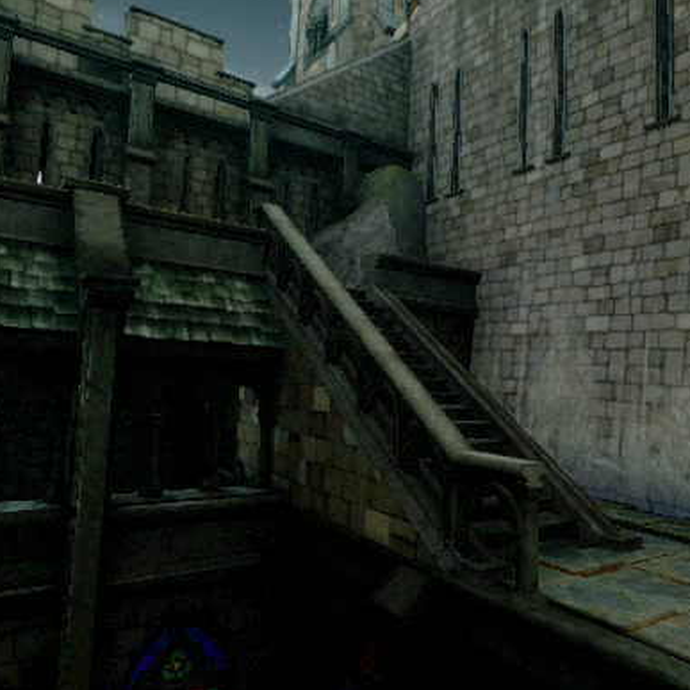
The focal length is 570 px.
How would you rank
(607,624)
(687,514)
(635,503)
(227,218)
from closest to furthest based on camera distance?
1. (607,624)
2. (687,514)
3. (635,503)
4. (227,218)

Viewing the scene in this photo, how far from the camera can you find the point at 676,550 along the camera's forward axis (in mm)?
7813

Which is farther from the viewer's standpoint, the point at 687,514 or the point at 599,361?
the point at 599,361

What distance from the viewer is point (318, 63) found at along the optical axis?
23459 mm

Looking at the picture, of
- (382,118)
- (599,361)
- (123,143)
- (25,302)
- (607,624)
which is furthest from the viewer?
(382,118)

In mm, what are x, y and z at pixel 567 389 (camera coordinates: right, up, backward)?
(4452, -867, -11575)

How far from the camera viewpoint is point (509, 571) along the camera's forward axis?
624 cm

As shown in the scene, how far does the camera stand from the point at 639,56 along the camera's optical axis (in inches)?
448

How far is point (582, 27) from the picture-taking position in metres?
12.5

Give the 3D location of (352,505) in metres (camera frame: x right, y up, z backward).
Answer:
(0.09, -2.15, -7.77)

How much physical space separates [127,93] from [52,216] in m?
4.99

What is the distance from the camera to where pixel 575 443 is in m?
11.2

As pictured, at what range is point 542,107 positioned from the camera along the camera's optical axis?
13.2m

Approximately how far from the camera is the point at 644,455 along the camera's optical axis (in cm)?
1012

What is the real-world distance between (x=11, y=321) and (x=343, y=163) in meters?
10.4

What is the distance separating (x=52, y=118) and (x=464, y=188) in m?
9.95

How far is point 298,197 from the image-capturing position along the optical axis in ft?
49.3

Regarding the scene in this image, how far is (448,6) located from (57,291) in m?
13.9

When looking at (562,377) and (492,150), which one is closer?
(562,377)

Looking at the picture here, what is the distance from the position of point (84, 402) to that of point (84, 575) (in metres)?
2.26

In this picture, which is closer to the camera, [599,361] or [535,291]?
[599,361]

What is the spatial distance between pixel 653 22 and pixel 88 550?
13.6m

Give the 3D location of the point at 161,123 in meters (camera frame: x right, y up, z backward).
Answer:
(-4.26, 5.15, -12.96)
